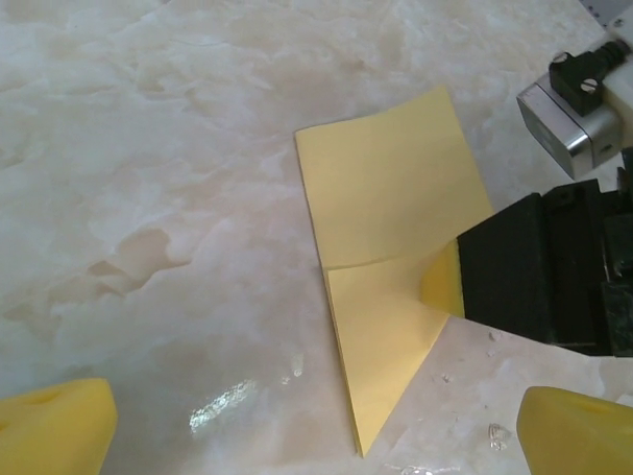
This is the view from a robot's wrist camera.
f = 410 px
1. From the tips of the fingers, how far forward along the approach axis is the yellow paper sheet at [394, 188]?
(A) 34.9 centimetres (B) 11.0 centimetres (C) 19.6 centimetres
(C)
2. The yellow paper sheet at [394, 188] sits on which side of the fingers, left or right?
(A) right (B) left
(A)
